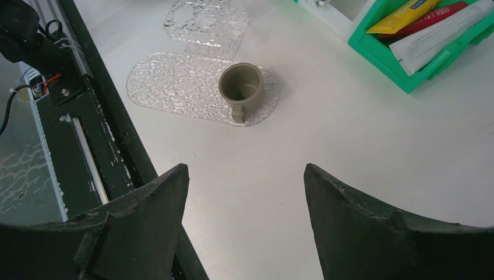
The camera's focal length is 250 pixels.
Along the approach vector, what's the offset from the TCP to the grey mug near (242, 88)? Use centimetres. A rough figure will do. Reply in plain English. The grey mug near (242, 88) lies ahead of the gripper tips, along the gripper axis, by 24 cm.
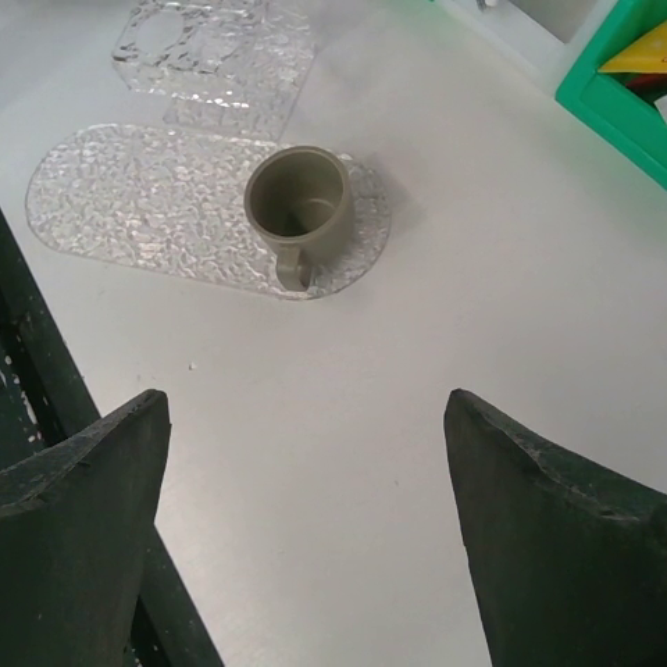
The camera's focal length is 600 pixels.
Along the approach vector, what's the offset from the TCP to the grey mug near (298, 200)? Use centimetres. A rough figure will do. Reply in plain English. The grey mug near (298, 200) lies ahead of the gripper tips, along the gripper axis, by 24 cm.
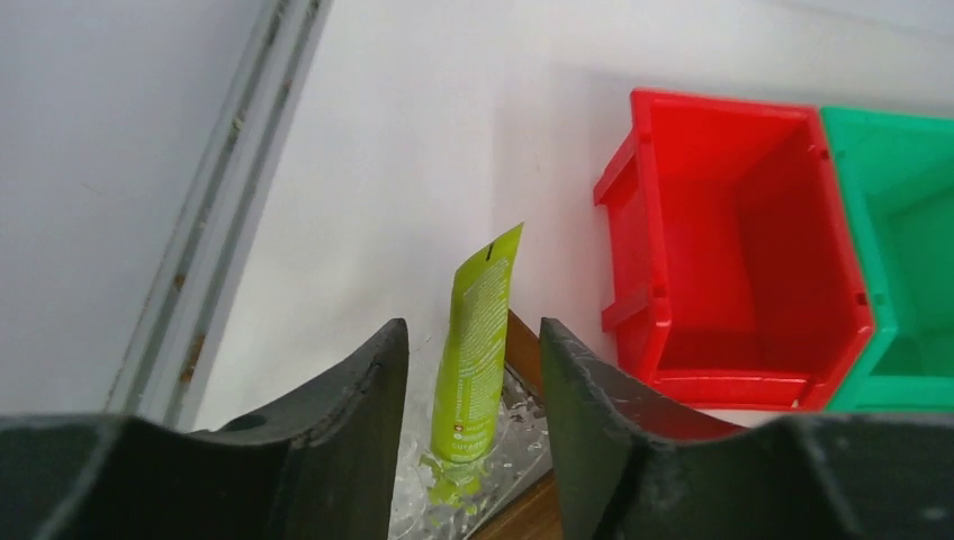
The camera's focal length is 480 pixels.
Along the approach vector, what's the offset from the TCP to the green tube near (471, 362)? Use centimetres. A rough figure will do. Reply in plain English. The green tube near (471, 362) lies ahead of the gripper tips, along the gripper axis, by 1 cm.
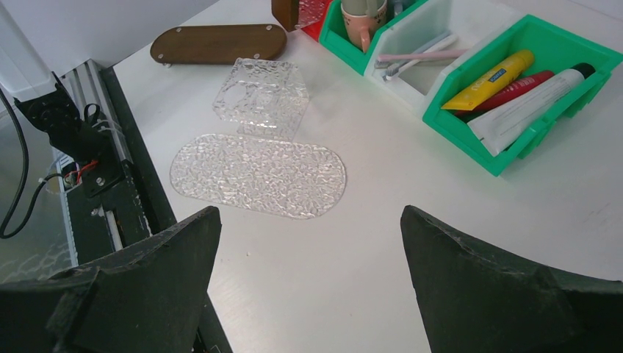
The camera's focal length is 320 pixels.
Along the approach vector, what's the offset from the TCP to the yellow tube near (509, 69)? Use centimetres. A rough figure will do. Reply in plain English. The yellow tube near (509, 69) lies ahead of the gripper tips, along the gripper axis, by 28 cm.
